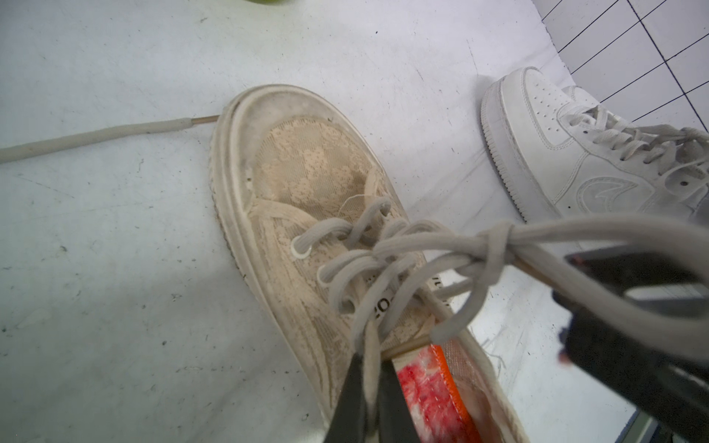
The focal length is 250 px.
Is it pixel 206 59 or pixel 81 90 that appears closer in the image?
pixel 81 90

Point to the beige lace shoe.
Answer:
[307,164]

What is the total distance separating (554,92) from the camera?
25.5cm

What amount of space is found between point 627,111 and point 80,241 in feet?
2.39

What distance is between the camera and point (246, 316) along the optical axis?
13.1 centimetres

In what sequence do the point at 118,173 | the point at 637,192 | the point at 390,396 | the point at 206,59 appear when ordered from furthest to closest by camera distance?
the point at 637,192 → the point at 206,59 → the point at 118,173 → the point at 390,396

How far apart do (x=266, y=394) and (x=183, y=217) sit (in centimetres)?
9.6

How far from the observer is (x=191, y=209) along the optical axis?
0.438 ft

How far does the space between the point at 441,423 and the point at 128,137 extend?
0.19 m

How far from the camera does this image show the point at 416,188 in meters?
0.21

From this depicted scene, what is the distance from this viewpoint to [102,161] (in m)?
0.12

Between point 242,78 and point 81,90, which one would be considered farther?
point 242,78

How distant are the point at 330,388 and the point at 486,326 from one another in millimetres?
167

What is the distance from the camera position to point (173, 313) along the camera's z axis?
0.390 ft

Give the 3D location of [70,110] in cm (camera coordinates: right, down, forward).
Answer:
(-14.6, -5.2, 12.3)

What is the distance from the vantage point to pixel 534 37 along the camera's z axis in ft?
1.43

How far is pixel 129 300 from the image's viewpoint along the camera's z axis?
113 mm

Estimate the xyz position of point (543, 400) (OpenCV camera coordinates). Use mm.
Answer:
(147, 137, 203)
